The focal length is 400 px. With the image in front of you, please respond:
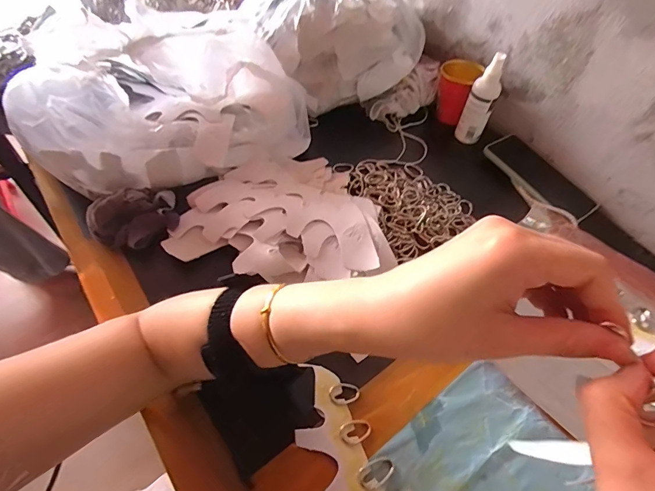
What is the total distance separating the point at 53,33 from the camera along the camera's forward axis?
1.608 feet

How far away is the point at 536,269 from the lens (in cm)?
17.7

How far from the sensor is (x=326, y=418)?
364 millimetres

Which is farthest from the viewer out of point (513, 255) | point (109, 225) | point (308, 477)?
point (109, 225)

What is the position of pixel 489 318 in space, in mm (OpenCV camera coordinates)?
(77, 35, 187)

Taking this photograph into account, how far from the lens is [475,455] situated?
356mm

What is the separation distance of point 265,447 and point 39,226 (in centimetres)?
154.6

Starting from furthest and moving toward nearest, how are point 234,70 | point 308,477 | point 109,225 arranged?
point 234,70 → point 109,225 → point 308,477

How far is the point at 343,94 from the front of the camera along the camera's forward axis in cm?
57.6

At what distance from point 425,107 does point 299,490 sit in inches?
21.86

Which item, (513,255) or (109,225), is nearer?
(513,255)

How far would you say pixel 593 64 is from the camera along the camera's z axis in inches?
18.75

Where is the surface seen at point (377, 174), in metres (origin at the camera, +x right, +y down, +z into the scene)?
(0.068, -0.096, 0.542)

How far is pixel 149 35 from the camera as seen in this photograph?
0.485m

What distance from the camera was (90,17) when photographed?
0.470 meters

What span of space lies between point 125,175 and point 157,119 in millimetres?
90

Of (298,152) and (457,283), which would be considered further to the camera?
(298,152)

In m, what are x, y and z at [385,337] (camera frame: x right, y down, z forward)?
(0.030, 0.047, 0.202)

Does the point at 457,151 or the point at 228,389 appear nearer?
the point at 228,389

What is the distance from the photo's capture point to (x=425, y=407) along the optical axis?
1.248 ft

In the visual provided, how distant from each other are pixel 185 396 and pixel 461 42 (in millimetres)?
620

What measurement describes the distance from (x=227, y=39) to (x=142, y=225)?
0.268 metres

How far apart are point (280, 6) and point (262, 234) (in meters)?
0.349
